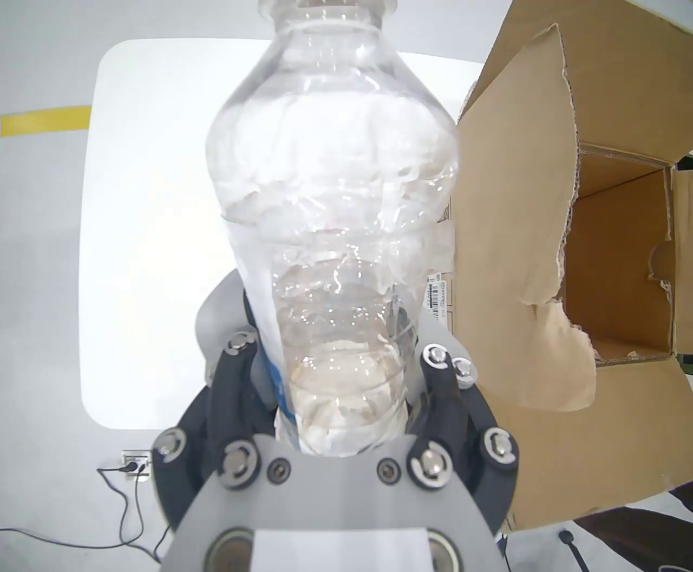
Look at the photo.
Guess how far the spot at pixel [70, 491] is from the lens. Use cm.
86.6 centimeters.
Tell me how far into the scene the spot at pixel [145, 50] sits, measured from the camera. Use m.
0.363 meters.
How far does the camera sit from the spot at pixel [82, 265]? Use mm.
356 millimeters.
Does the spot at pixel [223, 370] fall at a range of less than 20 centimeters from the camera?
Yes.
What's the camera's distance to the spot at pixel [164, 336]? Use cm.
36.7 centimeters.
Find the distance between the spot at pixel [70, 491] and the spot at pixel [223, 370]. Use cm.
146.6 centimeters.
